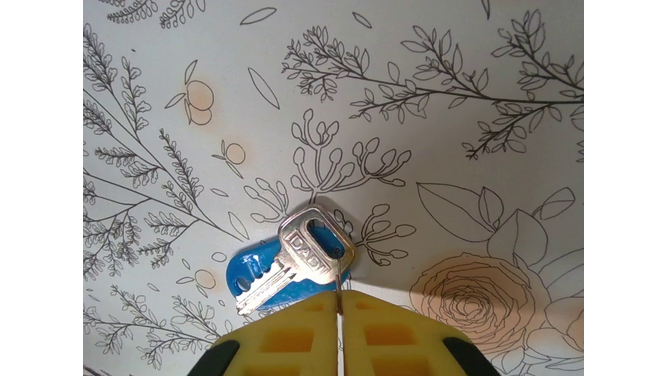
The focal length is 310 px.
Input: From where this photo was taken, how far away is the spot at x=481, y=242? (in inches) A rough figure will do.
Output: 3 inches
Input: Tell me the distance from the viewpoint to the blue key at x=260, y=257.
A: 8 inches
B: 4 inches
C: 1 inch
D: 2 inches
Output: B
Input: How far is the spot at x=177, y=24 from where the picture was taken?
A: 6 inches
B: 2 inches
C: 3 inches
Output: C
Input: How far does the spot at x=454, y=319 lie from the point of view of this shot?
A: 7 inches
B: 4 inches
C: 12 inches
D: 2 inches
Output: B
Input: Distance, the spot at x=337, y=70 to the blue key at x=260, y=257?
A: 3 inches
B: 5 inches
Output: A
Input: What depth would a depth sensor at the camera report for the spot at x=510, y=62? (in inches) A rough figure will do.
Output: 3 inches
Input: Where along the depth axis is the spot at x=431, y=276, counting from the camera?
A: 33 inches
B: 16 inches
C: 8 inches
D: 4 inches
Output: D
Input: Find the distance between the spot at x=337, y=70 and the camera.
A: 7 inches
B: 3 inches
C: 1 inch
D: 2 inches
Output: B
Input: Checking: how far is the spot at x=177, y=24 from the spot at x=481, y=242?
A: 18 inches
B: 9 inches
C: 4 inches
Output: C
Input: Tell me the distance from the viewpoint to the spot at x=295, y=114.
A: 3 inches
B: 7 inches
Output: A
